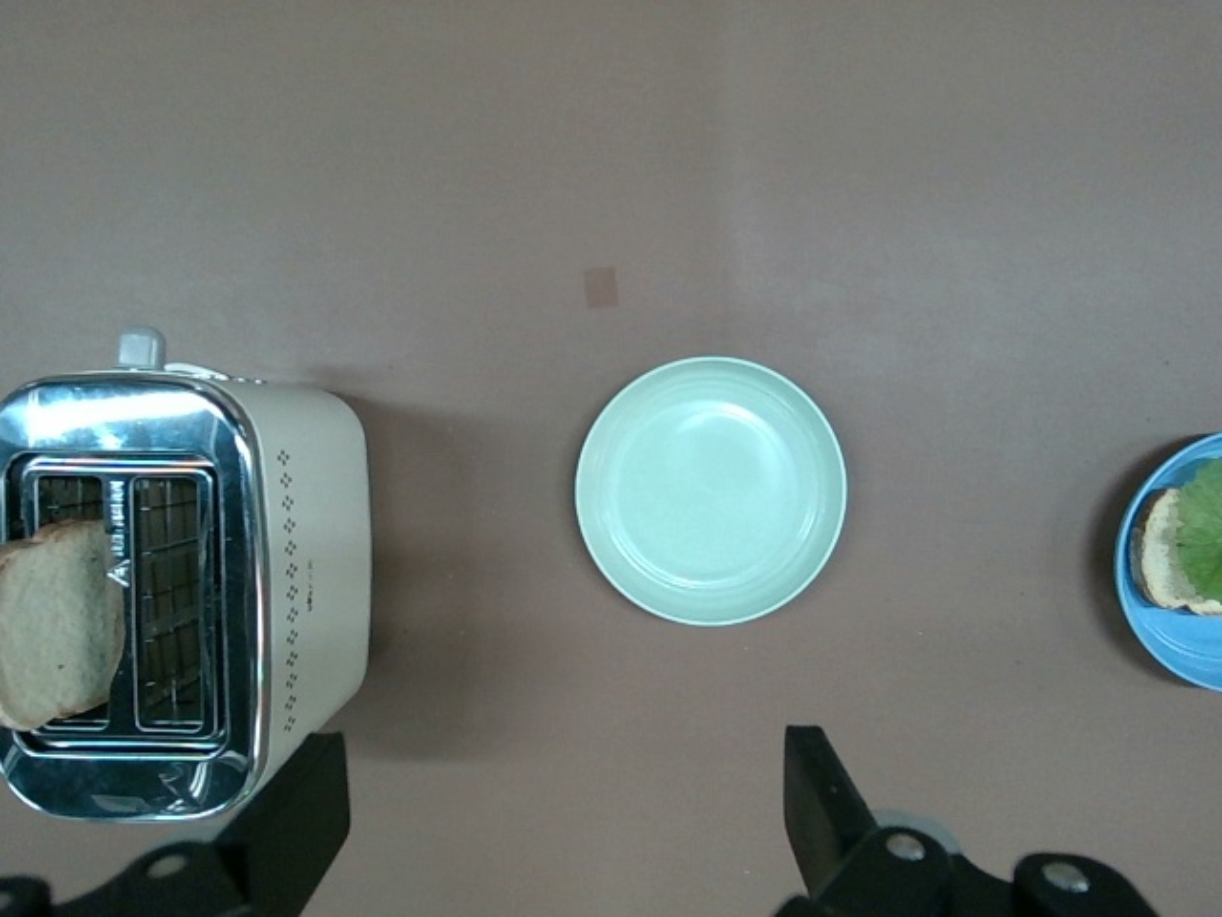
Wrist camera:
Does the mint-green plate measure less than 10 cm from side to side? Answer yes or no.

no

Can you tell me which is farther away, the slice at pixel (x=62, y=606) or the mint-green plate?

the mint-green plate

